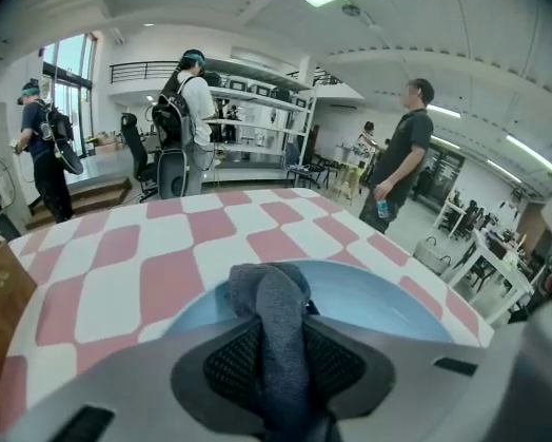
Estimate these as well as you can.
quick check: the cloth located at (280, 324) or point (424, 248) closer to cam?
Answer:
The cloth located at (280, 324)
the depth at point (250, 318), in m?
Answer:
~0.082 m
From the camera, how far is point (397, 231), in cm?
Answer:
~238.7 cm
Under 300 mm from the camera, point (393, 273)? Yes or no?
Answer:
Yes
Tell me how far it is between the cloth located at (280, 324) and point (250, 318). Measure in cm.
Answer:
~1.9 cm
